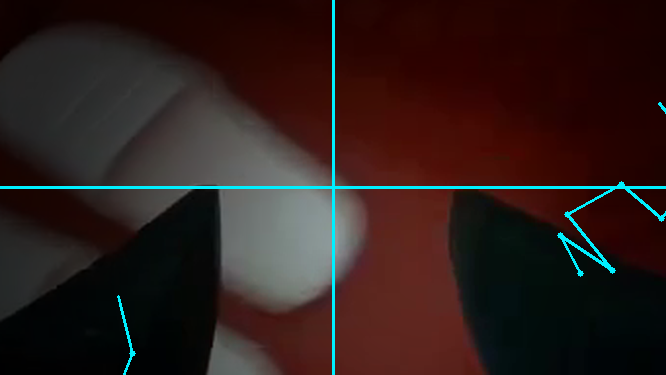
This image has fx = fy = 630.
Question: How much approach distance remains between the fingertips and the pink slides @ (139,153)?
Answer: 0.233 m

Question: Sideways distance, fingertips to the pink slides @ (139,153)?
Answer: Left: 0.091 m

